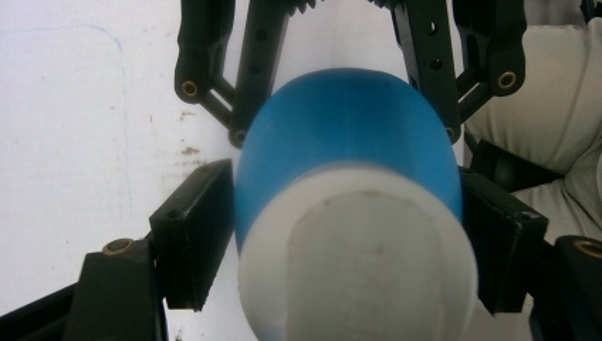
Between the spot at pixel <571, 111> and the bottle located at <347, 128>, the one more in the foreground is the bottle located at <347, 128>.
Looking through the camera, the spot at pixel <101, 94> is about 283 mm away.
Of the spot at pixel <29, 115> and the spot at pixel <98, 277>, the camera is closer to the spot at pixel <98, 277>.
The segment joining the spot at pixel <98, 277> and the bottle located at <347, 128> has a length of 59 mm.
